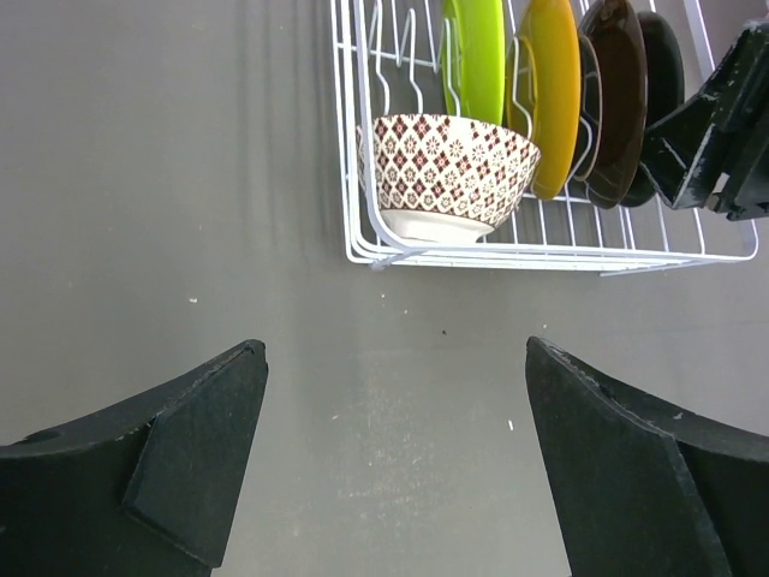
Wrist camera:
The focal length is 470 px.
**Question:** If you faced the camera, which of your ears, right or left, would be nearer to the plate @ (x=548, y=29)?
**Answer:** left

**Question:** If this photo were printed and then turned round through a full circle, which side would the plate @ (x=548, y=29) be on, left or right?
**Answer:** right

